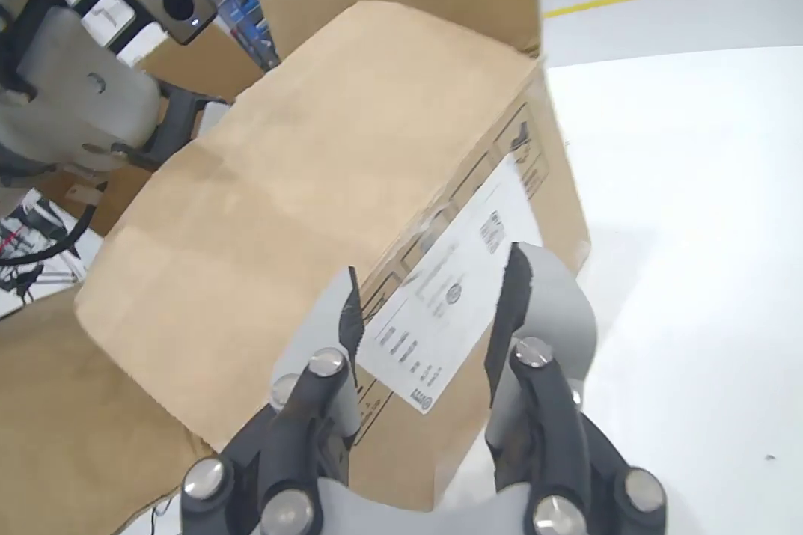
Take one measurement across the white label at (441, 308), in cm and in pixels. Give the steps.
Actual size ≈ 13.0 cm
Edges: (385, 385), (526, 194)
Size in the image = √((526 - 385)² + (385 - 194)²) = 237 px
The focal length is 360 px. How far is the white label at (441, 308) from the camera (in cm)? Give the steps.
Distance = focal length · actual size / size in the image = 360 · 13.0 / 237 = 19.7 cm
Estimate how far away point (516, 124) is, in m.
0.184
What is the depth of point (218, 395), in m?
0.147
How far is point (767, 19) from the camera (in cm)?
116.7
